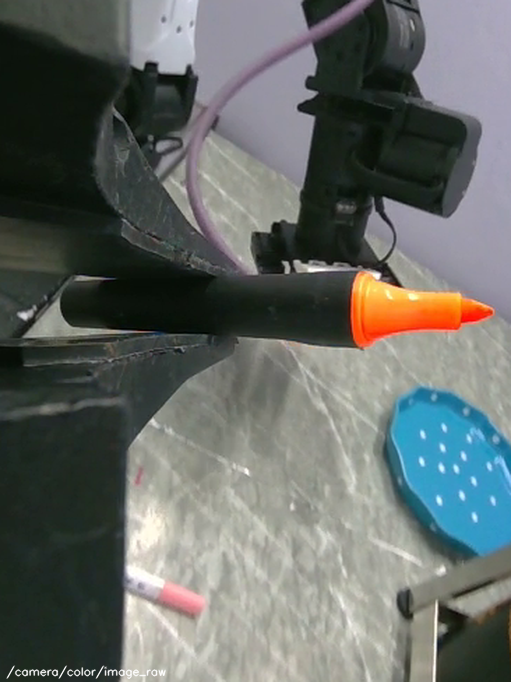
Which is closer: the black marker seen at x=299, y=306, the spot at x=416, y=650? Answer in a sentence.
The nearer one is the black marker seen at x=299, y=306.
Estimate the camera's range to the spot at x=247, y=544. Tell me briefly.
Estimated at 0.418m.
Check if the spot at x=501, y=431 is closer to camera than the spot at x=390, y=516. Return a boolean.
false
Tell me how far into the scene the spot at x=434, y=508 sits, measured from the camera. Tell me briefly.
0.520m, roughly.
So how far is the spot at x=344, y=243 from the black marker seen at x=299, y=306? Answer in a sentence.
I get 0.329m.
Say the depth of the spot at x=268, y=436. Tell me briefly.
Approximately 0.493m.
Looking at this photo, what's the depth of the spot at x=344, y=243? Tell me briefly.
0.429m.
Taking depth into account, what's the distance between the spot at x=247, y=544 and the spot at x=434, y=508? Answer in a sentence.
The distance is about 0.205m.
